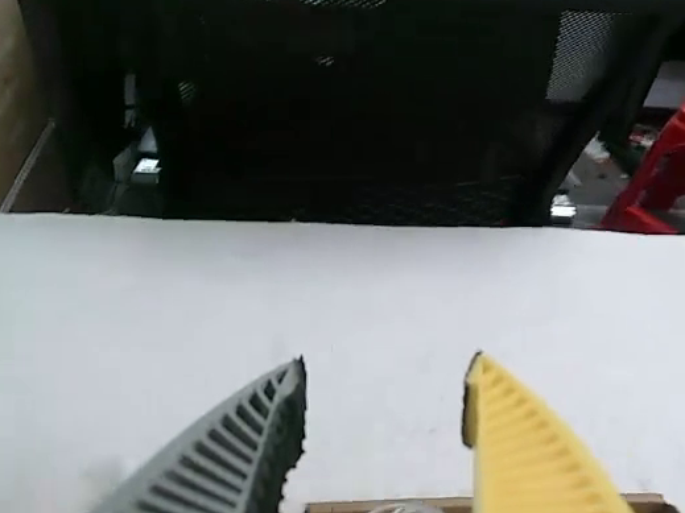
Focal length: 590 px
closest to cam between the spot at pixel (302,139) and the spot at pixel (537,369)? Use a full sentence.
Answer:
Measured from the camera, the closer of the spot at pixel (302,139) and the spot at pixel (537,369) is the spot at pixel (537,369).
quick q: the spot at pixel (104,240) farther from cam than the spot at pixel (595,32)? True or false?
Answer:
false
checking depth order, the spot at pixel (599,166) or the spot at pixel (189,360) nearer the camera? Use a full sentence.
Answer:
Of the spot at pixel (599,166) and the spot at pixel (189,360), the one in front from the camera's view is the spot at pixel (189,360).
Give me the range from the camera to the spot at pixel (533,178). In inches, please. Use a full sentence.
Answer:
From the lens, the spot at pixel (533,178) is about 26.4 inches away.
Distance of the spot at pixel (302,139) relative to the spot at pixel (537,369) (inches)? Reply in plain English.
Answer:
Straight-line distance, the spot at pixel (537,369) to the spot at pixel (302,139): 12.4 inches.
